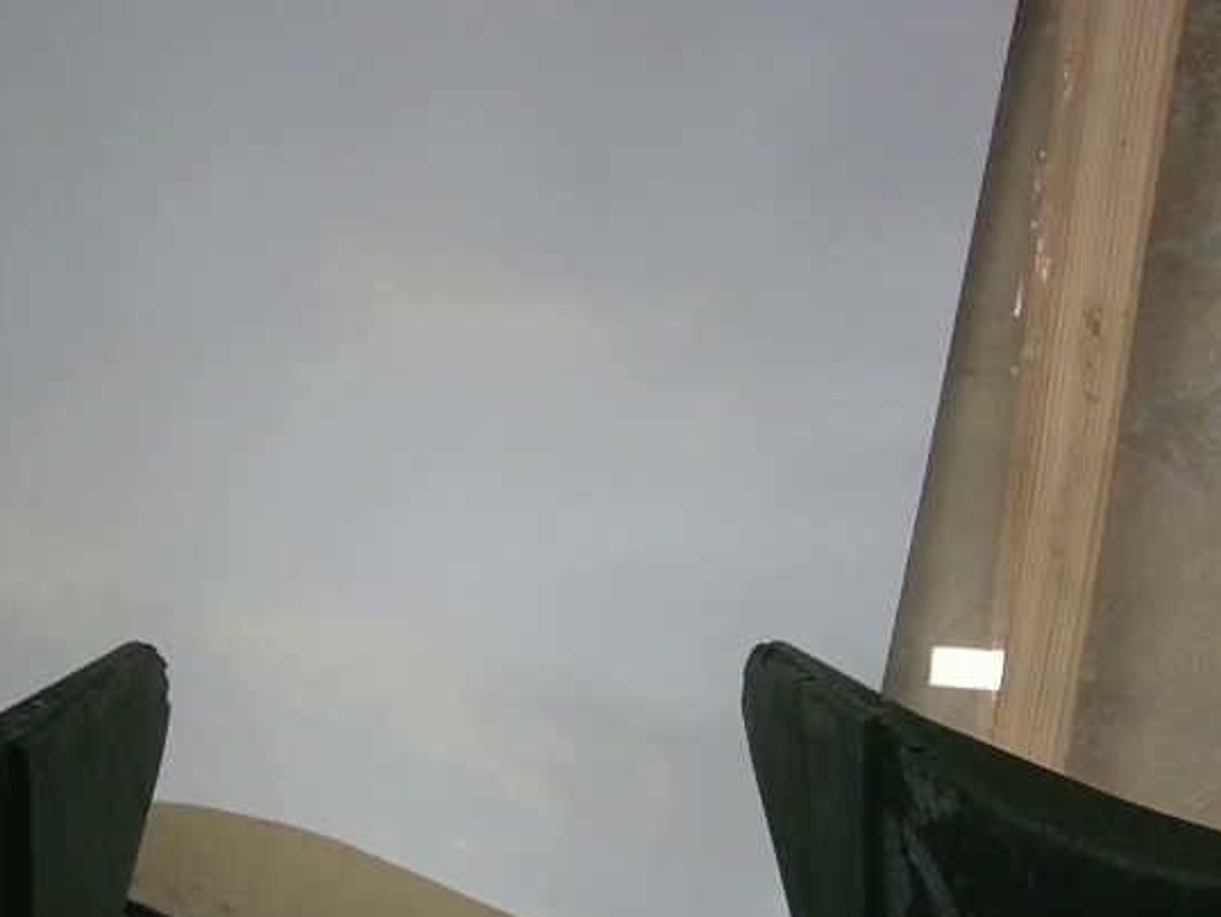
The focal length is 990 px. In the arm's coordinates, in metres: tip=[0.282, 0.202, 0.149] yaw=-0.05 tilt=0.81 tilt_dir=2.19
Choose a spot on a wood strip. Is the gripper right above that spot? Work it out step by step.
Wood strip: pixel (1085, 323)
Spot straight below the gripper: (743, 495)
Error right in the picture ≈ 0.072 m
Error up in the picture ≈ 0.047 m
Picture right, in the arm's axes = (cos(yaw), sin(yaw)) = (cos(-0.05), sin(-0.05)) = (0.999, -0.050)
Picture up, in the arm's axes = (-sin(yaw), cos(yaw)) = (0.050, 0.999)
Move = error right * picture right + error up * picture up = 0.072 * (0.999, -0.050) + 0.047 * (0.050, 0.999) = (0.074, 0.043) m
New position = tip + move = (0.282, 0.202) + (0.074, 0.043) = (0.356, 0.245) m
Length of the move = sqrt(0.074^2 + 0.043^2) = 0.086 m
Lined up (within 0.02 m)? 0.086 >= 0.02, so no
